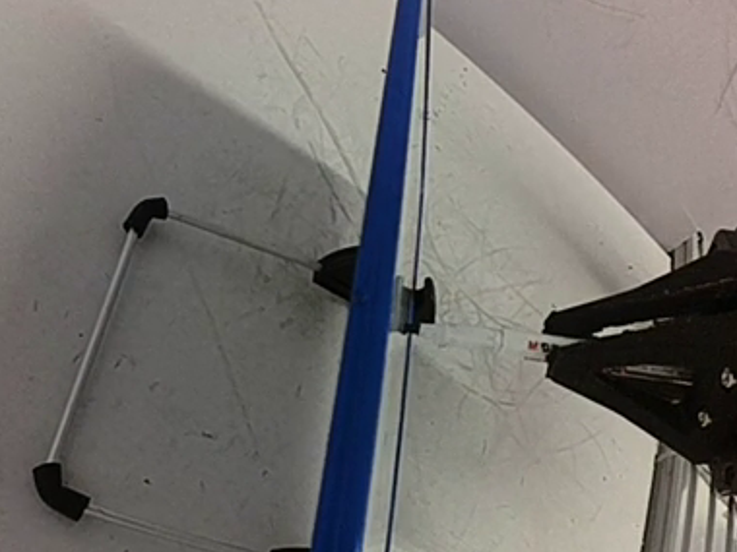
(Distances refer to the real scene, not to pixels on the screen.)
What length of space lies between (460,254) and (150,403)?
0.243 meters

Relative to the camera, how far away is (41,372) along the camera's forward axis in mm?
247

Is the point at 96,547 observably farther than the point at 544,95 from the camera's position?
No

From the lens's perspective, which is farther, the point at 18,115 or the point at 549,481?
the point at 549,481

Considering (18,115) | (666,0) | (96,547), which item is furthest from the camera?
(666,0)

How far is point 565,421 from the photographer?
1.362 feet

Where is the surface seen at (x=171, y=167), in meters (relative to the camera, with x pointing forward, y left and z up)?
(0.344, 0.106, 0.060)

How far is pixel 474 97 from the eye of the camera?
58.0cm

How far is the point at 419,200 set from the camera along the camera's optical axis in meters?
0.448

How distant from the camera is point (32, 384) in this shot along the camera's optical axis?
242mm

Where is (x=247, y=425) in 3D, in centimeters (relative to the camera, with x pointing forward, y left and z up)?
(28.9, 5.5, -6.7)

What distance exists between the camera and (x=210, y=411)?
28.2 cm

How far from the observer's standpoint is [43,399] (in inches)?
9.52

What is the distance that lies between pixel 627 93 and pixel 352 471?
0.626 meters

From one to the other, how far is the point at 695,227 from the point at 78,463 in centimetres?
64.3

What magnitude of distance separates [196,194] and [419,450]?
0.590 ft

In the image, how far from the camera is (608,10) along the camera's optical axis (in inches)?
22.43

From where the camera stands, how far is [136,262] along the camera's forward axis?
0.989 ft

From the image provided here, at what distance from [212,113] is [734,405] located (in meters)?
0.319

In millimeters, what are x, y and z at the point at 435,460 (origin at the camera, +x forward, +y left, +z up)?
(339, -36, -97)

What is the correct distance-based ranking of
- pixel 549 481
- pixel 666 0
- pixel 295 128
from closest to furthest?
pixel 549 481, pixel 295 128, pixel 666 0

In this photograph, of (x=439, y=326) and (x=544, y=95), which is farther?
(x=544, y=95)

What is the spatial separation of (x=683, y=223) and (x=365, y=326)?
0.669m
